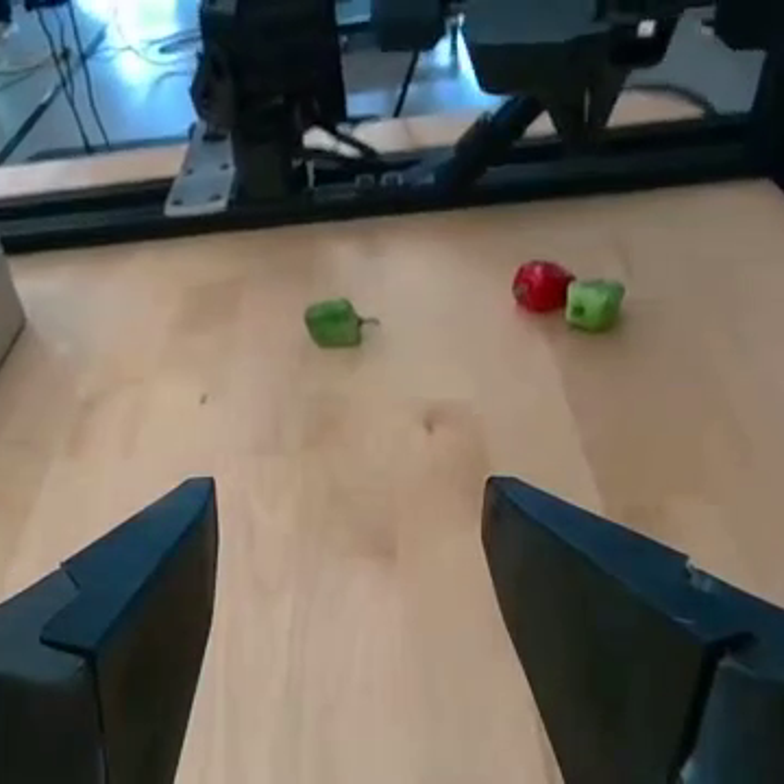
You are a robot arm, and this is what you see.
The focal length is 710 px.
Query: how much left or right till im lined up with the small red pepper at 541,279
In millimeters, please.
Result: Right: 138 millimeters
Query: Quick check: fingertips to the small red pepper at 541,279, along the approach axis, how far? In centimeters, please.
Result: About 32.1 centimeters
